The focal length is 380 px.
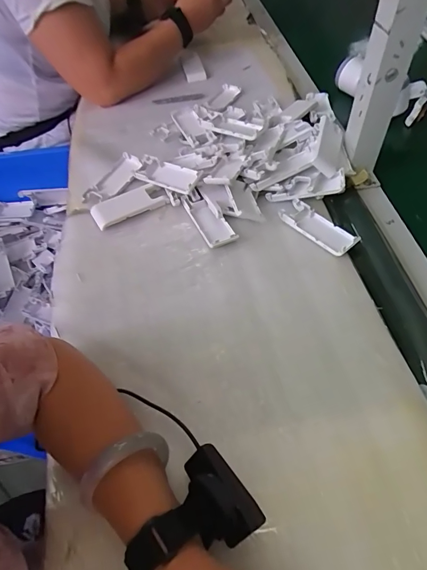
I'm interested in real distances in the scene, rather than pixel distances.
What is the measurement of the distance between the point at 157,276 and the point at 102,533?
25.8cm

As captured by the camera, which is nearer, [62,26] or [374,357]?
[374,357]

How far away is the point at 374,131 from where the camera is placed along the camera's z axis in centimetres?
51.5

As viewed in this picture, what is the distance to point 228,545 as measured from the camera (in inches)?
11.37

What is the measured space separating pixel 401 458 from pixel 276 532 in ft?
0.403

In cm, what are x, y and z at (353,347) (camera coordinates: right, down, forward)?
(14.1, 6.3, 38.4)

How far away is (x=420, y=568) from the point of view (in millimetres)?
282

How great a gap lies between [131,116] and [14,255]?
354 mm

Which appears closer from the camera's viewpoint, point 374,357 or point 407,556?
point 407,556

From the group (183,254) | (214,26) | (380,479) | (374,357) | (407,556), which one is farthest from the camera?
(214,26)

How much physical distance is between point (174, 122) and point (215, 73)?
227 millimetres

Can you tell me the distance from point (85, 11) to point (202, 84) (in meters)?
0.233

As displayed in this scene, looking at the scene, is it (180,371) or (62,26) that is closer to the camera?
(180,371)

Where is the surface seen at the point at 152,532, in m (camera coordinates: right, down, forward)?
(-0.041, 0.166, 0.255)

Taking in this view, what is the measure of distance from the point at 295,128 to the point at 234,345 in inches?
14.27

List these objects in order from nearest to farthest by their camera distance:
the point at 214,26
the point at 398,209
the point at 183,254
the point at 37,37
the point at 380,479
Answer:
1. the point at 380,479
2. the point at 183,254
3. the point at 398,209
4. the point at 37,37
5. the point at 214,26

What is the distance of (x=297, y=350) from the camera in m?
0.386

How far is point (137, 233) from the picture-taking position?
1.663 feet

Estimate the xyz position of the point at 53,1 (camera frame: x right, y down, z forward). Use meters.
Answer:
(-0.227, -0.402, 0.541)

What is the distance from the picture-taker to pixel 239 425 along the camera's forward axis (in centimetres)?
35.2

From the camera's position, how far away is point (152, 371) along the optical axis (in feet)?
1.264

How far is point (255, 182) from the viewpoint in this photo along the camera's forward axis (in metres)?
0.515

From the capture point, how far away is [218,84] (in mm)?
717
